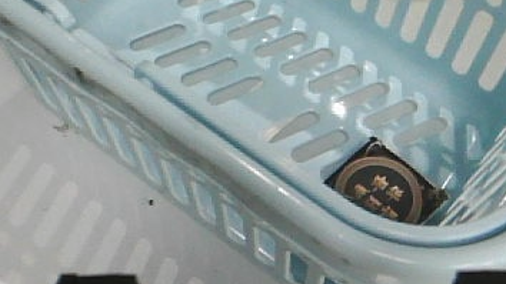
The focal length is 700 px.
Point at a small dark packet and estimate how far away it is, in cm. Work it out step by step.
Location: (376, 179)
Endpoints: (349, 159), (426, 219)
Size in the image = sqrt((426 - 349)^2 + (219 - 159)^2) = 98 px
Physical size ≈ 5.3 cm
Depth = focal length * physical size / size in the image = 700 * 5.3 / 98 = 37.9 cm
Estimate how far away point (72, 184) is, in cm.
41.5
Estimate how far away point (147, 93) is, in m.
0.231
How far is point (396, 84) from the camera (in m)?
0.456
